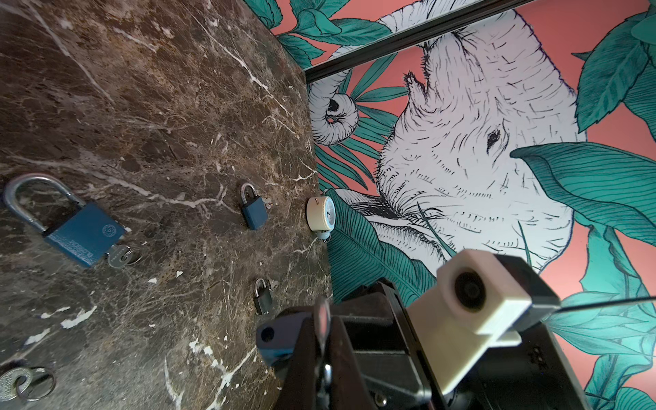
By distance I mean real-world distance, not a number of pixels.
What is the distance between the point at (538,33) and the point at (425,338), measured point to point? 78.1 cm.
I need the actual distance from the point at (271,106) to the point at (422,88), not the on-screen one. 45.1 cm.
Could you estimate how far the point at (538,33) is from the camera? 56.9 cm.
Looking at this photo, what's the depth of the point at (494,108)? 60.0 cm.
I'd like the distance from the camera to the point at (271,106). 49.9 cm.
